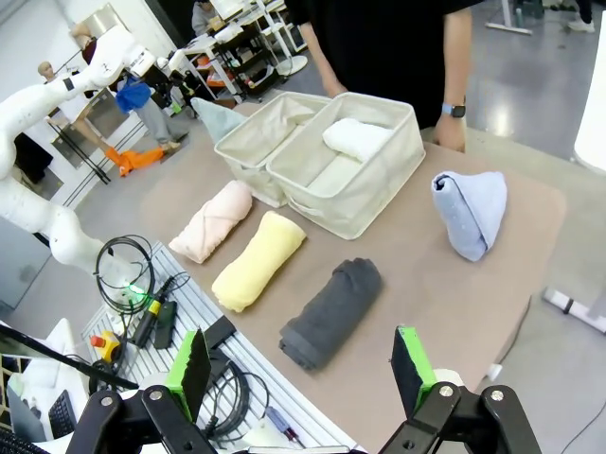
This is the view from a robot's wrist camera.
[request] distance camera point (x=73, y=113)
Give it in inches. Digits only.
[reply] 122.8
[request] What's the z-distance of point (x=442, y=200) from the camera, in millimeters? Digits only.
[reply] 451
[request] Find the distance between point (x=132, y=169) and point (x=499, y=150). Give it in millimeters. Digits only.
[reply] 3653
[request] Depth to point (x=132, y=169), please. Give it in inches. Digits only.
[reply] 142.0
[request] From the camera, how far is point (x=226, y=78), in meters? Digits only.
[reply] 3.112
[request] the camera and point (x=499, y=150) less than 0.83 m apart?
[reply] no
